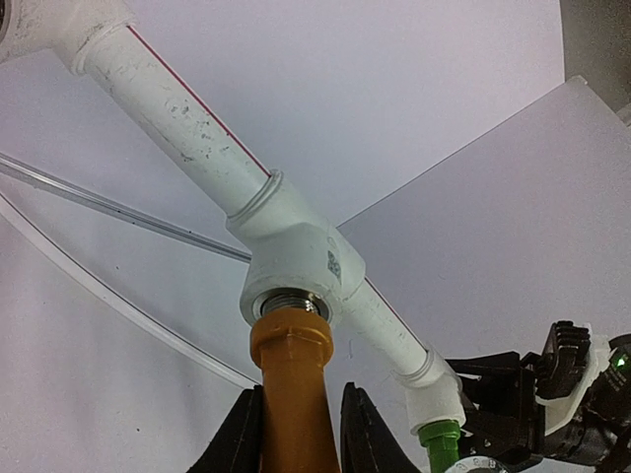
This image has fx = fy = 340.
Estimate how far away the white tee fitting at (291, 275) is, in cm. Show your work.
Real span ≈ 5.7 cm
Opposite edges: (234, 216), (337, 321)
Apparent span = sqrt((337 - 234)^2 + (321 - 216)^2) = 147 px
Distance = focal length * real span / apparent span = 340 * 5.7 / 147 = 13.2 cm
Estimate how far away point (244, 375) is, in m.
0.588
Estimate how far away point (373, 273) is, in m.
0.779
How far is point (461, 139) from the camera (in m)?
0.712
